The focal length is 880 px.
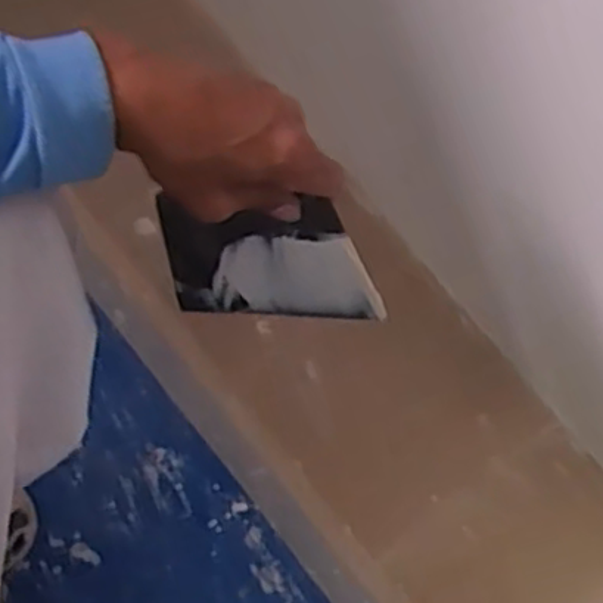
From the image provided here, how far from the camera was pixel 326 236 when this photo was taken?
52.7cm

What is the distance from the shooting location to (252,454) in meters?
0.769

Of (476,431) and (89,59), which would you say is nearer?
(89,59)

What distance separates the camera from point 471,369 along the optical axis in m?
0.767

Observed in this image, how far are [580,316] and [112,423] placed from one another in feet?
1.327

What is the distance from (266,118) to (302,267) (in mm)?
122

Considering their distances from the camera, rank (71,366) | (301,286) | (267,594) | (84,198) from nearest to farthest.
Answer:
(71,366) → (301,286) → (267,594) → (84,198)

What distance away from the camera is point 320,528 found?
74.2cm

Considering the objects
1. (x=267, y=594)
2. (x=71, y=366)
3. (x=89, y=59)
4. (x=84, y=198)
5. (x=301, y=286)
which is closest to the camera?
(x=89, y=59)

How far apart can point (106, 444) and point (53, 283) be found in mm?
322

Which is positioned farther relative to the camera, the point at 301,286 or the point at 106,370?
the point at 106,370

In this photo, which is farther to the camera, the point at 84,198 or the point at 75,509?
the point at 84,198

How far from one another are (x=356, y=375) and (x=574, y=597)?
266mm

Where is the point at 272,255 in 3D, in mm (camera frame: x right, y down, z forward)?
(-18, -28, 555)

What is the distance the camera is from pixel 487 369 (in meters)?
0.763

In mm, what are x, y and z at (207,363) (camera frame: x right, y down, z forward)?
(-86, 57, 805)

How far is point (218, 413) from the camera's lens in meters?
0.785

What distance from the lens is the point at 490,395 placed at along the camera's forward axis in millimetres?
760

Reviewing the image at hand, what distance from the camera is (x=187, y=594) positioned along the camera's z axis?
72.2 centimetres

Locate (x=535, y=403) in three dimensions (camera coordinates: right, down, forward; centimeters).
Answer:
(20.5, 8.9, 75.2)

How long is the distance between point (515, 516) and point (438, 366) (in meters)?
0.147

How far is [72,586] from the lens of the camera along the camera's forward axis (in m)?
0.724
